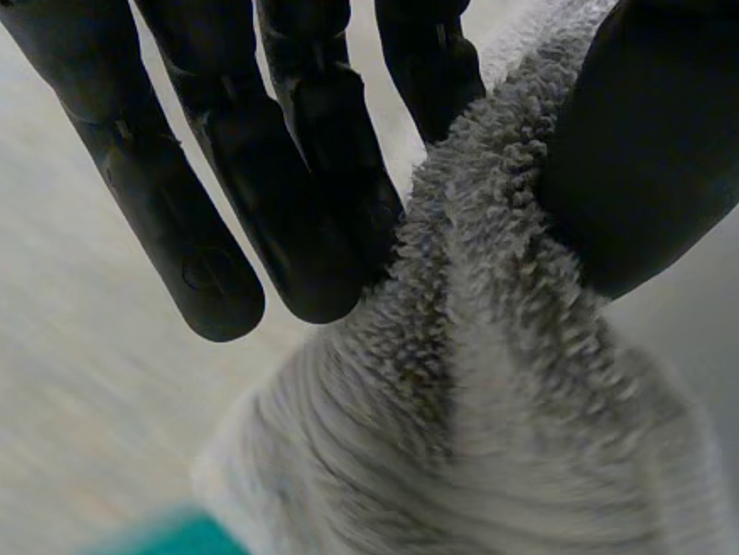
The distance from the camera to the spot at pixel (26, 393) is 0.531 metres.
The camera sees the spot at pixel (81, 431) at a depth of 0.542 metres.
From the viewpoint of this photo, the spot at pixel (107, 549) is 0.540 metres away.
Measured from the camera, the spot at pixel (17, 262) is 0.536 metres away.
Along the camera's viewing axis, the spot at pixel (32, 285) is 0.538 metres out.
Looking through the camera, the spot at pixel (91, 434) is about 0.544 metres away.
